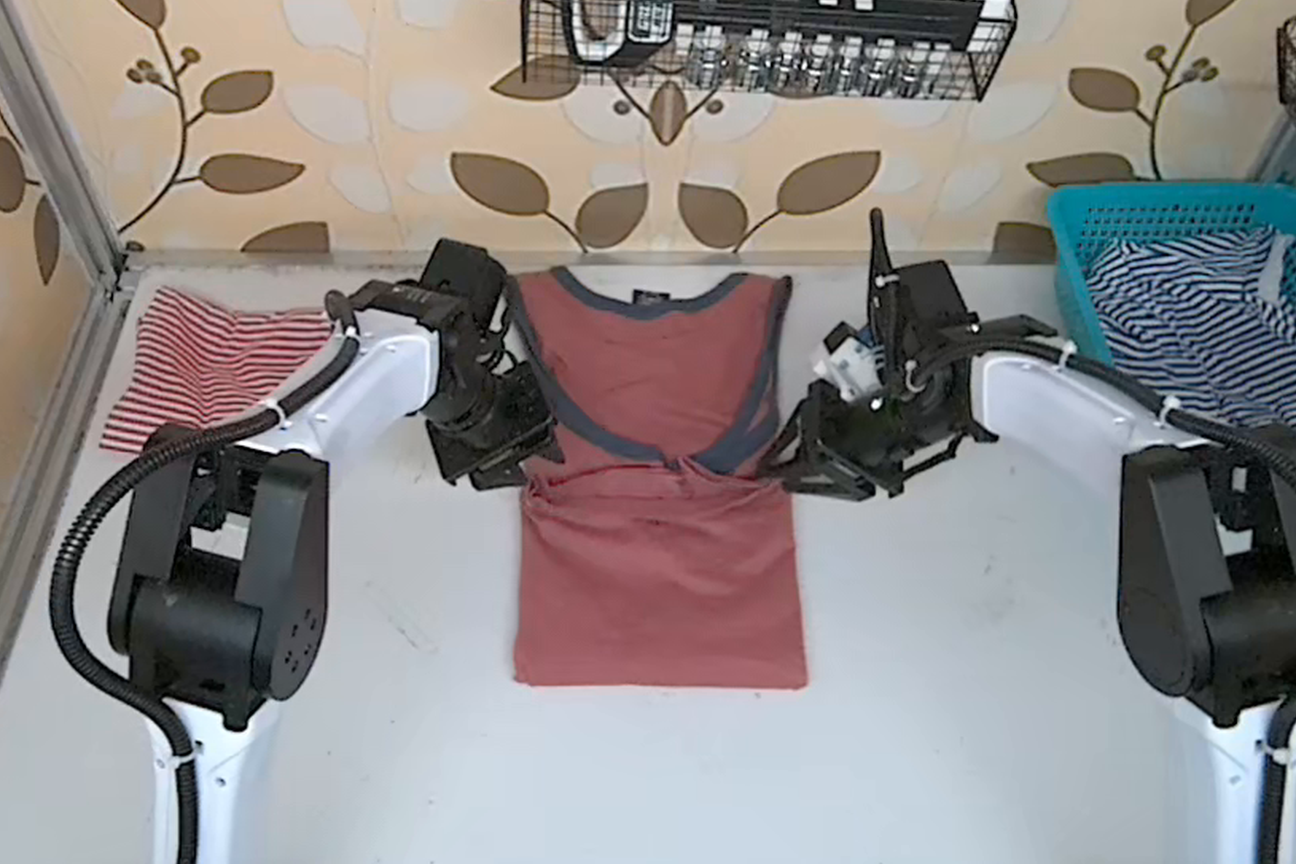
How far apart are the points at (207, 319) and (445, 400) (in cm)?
42.0
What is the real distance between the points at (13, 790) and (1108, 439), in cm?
80.7
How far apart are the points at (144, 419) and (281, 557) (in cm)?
56.2
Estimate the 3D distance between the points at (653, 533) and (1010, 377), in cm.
35.1
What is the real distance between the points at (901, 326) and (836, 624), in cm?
25.8
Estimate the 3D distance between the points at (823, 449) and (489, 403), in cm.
25.9
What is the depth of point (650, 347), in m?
1.155
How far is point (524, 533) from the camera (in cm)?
100.3
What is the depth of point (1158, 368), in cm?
109.4
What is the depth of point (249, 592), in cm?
56.8
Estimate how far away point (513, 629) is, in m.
0.954
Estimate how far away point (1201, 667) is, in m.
0.574
